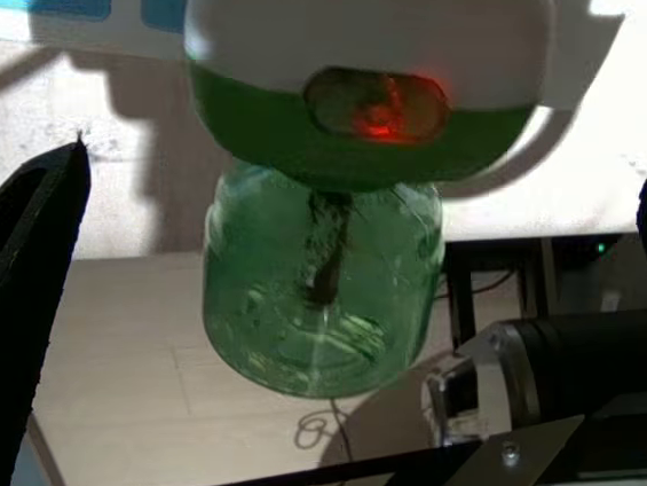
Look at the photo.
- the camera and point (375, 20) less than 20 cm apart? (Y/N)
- Y
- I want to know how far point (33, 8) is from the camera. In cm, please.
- 16.3 cm
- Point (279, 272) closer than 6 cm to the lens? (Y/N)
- N
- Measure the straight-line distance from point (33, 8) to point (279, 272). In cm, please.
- 8.6 cm
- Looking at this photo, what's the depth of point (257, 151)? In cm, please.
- 10.3 cm
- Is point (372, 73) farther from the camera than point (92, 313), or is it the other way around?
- Point (92, 313)
